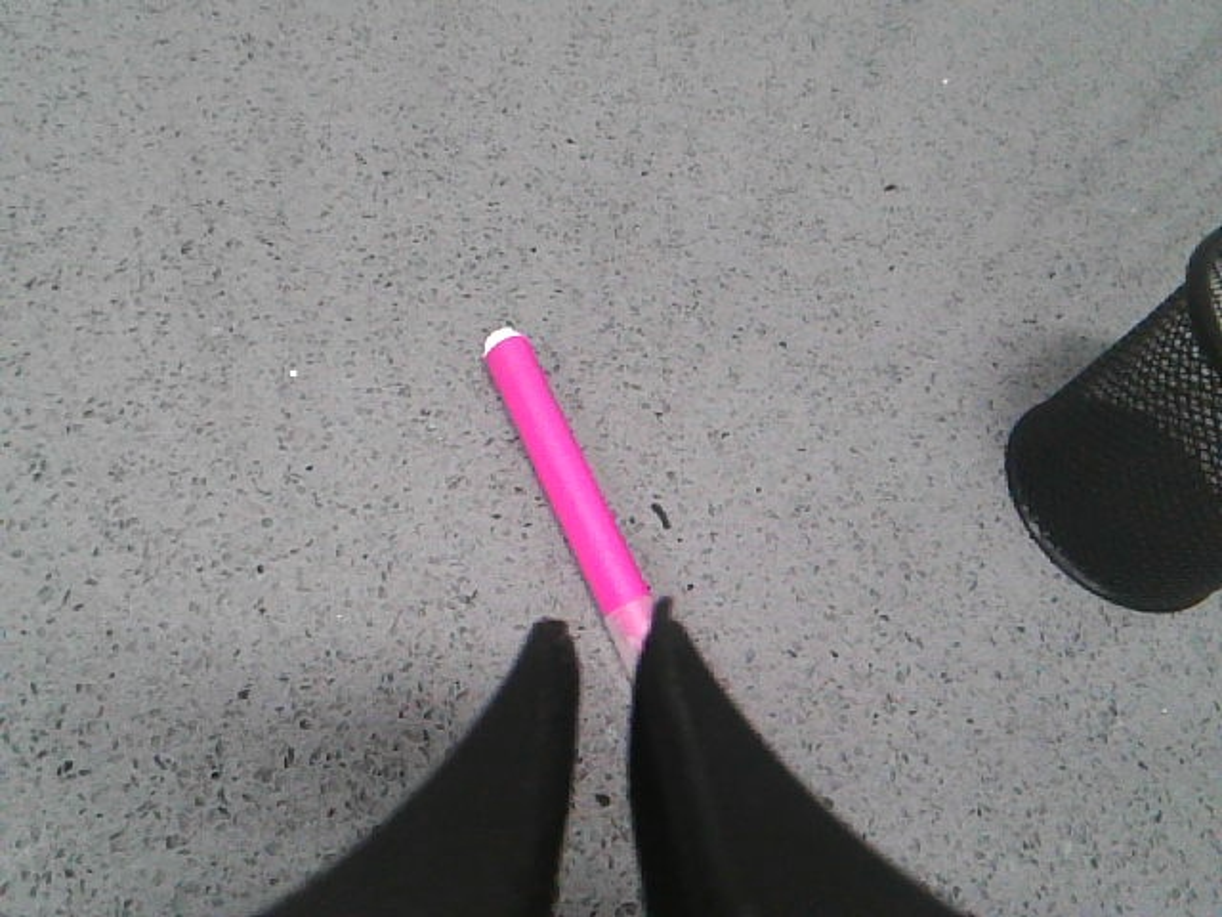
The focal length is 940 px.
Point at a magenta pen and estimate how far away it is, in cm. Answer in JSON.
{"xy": [579, 505], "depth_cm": 27.2}
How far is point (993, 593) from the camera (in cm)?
30.2
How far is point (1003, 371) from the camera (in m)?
0.350
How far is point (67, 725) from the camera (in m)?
0.228
